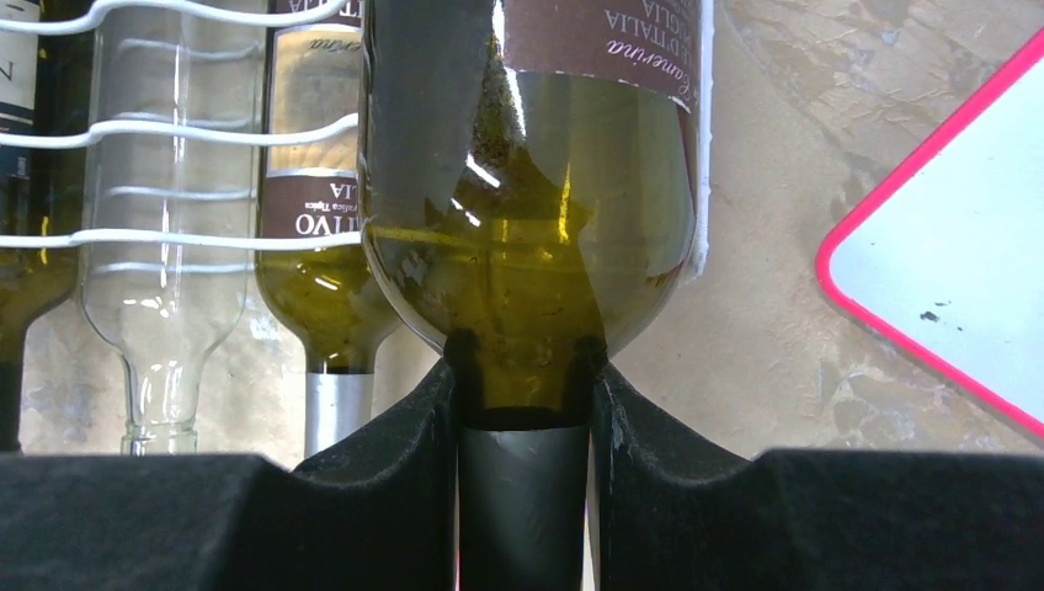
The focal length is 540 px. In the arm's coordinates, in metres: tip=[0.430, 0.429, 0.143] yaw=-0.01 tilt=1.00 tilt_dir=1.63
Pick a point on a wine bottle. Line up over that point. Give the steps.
Wine bottle: pixel (527, 165)
Where the gripper would land: (526, 358)
Offset right in the image ≈ 0.006 m
Offset up in the image ≈ 0.037 m
Image right, in the arm's axes = (cos(yaw), sin(yaw)) = (cos(-0.01), sin(-0.01)) = (1.000, -0.010)
Image up, in the arm's axes = (-sin(yaw), cos(yaw)) = (0.010, 1.000)
Move = offset right × image right + offset up × image up = 0.006 × (1.000, -0.010) + 0.037 × (0.010, 1.000) = (0.006, 0.037) m
New position = tip + move = (0.430, 0.429) + (0.006, 0.037) = (0.436, 0.466) m
Distance to move = √(0.006² + 0.037²) = 0.037 m
Lined up already (within 0.02 m)? 0.037 ≥ 0.02, so no
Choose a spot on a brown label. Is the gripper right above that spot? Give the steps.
Brown label: pixel (614, 40)
Where the gripper would land: (526, 358)
Offset right in the image ≈ 0.022 m
Offset up in the image ≈ 0.061 m
Image right, in the arm's axes = (cos(yaw), sin(yaw)) = (cos(-0.01), sin(-0.01)) = (1.000, -0.010)
Image up, in the arm's axes = (-sin(yaw), cos(yaw)) = (0.010, 1.000)
Move = offset right × image right + offset up × image up = 0.022 × (1.000, -0.010) + 0.061 × (0.010, 1.000) = (0.023, 0.061) m
New position = tip + move = (0.430, 0.429) + (0.023, 0.061) = (0.453, 0.490) m
Distance to move = √(0.023² + 0.061²) = 0.065 m
Lined up (within 0.02 m)? 0.065 ≥ 0.02, so no
